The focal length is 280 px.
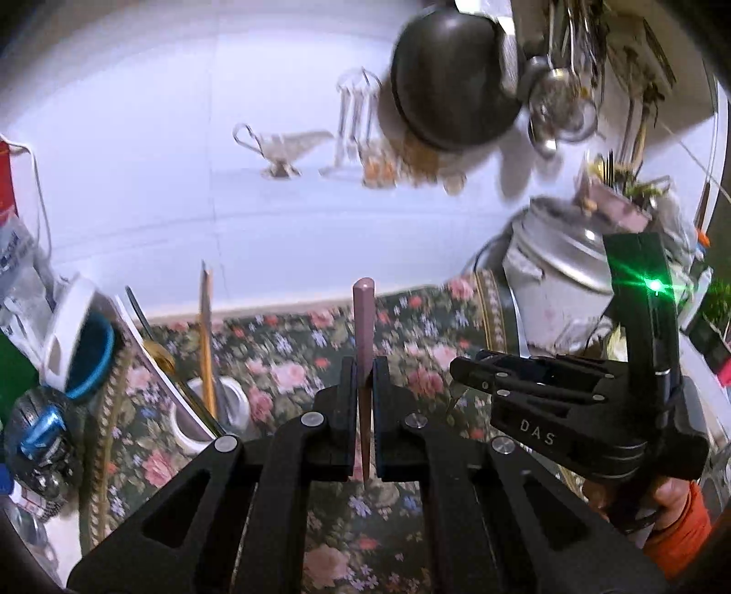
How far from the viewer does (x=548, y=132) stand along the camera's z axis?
0.346 metres

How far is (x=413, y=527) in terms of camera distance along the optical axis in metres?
0.239

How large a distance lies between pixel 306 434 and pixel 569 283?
451 millimetres

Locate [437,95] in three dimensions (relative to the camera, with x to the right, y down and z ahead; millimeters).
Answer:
(86, -240, 268)

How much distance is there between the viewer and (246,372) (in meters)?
0.385

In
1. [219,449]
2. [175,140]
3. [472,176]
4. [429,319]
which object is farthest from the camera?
[429,319]

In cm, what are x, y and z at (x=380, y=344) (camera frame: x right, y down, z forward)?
(2.4, 8.4, 47.2)

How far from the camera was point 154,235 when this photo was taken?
321mm

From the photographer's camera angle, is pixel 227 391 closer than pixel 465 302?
Yes

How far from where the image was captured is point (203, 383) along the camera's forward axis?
0.259 m

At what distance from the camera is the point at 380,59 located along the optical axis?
0.904 feet

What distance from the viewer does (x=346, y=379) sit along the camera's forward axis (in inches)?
4.17

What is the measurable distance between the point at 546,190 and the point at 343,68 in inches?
19.46

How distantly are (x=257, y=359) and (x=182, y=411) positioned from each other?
177 millimetres

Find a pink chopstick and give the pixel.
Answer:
(364,329)

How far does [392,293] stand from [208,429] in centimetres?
38.2

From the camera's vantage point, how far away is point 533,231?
1.354ft

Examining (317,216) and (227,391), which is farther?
(317,216)
